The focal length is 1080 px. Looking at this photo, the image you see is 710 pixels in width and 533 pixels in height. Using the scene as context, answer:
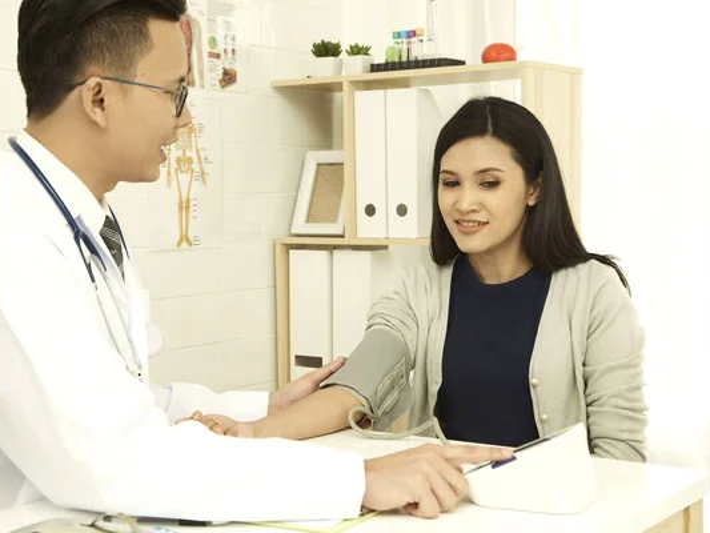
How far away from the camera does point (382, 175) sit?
3561 millimetres

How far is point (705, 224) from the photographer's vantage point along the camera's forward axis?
3592mm

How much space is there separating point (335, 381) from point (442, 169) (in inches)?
25.6

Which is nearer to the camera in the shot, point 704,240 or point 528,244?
point 528,244

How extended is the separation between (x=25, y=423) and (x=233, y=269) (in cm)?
231

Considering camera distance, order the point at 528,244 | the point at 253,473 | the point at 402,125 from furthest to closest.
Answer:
the point at 402,125
the point at 528,244
the point at 253,473

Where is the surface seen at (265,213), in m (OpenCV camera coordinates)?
(-0.31, -0.18, 3.76)

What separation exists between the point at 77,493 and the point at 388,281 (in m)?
2.48

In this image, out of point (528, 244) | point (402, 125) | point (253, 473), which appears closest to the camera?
point (253, 473)

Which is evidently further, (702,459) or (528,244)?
(702,459)

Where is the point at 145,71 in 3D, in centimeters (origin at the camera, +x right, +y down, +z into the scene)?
(-33, -31, 172)

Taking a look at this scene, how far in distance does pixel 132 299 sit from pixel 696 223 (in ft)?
7.96

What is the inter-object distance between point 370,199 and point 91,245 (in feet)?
6.73

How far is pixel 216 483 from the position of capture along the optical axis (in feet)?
4.30

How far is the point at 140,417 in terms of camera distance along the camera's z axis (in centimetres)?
133

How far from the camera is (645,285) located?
371 cm

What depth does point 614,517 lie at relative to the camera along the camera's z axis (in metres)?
1.33

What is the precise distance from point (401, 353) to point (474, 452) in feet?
2.73

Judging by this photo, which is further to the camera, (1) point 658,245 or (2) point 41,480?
(1) point 658,245

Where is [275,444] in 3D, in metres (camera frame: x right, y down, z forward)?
(-0.10, 0.23, 1.38)

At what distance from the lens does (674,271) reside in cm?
366

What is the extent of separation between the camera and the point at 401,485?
4.42ft

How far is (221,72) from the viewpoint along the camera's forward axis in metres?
3.56
